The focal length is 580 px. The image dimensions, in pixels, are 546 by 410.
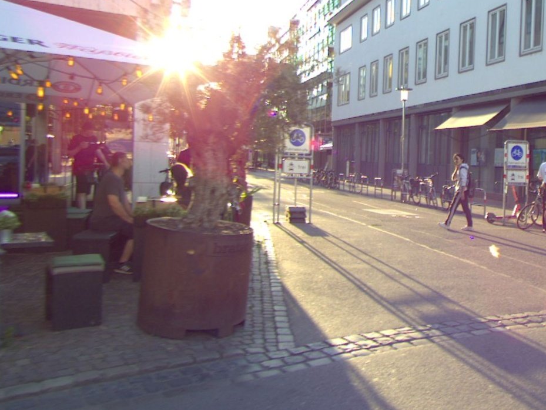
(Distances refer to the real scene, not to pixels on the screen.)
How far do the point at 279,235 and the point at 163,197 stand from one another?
4218 mm

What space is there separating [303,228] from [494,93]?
12.2m

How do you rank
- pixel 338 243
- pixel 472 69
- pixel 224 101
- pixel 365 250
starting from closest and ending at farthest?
pixel 224 101
pixel 365 250
pixel 338 243
pixel 472 69

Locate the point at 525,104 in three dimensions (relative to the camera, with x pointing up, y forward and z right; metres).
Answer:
(3.25, 18.51, 8.51)

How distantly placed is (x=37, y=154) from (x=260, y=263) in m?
14.9

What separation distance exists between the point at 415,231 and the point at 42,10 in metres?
8.04

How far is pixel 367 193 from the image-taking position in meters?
26.9

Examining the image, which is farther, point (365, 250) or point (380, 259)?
point (365, 250)

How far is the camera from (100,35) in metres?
5.91

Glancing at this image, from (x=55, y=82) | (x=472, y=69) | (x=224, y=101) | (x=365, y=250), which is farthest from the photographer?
(x=472, y=69)

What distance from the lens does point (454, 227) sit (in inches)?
497

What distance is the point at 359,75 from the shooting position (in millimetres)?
36260

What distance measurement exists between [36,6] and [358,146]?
104 feet

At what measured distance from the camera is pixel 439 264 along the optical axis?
8193 mm

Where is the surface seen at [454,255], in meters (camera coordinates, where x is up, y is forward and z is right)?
(-0.78, 9.03, 2.88)

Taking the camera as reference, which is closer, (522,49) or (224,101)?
(224,101)

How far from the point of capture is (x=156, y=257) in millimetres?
5205

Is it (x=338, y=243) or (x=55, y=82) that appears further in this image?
(x=338, y=243)

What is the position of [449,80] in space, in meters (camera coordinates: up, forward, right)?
(5.15, 24.05, 7.56)

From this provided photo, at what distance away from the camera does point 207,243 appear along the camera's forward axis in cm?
507

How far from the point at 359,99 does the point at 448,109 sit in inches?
450

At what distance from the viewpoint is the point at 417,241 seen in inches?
412

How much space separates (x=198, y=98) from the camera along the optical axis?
509 centimetres
